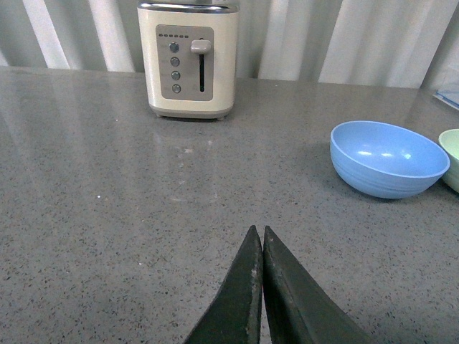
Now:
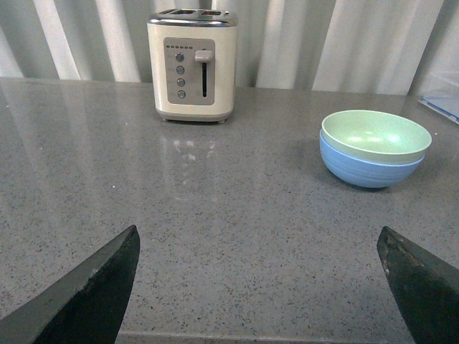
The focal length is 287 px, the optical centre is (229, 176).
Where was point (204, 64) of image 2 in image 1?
[202, 55]
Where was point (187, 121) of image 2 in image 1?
[183, 117]
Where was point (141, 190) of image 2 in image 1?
[129, 201]
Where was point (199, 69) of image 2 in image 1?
[196, 60]
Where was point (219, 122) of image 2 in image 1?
[218, 119]
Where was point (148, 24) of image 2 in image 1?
[139, 8]
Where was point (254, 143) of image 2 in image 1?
[257, 144]
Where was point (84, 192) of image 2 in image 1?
[65, 203]
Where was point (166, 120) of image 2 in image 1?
[160, 117]
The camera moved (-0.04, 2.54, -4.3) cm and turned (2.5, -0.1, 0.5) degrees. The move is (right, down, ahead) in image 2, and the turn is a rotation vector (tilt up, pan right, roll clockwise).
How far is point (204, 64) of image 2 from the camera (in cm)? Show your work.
Same point in image 1: (202, 55)
Lens distortion: small
Corrected for the turn = (202, 55) rotated by (-2.5, 0.1, -0.5) degrees = (202, 70)
Disparity in y = 70 - 64 = 6 px, too small to triangulate
Depth ~ 48.0 cm
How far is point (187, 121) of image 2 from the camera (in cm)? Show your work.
Same point in image 1: (183, 117)
Lens distortion: small
Corrected for the turn = (183, 117) rotated by (-2.5, 0.1, -0.5) degrees = (183, 130)
Disparity in y = 130 - 121 = 9 px, too small to triangulate
Depth ~ 55.9 cm
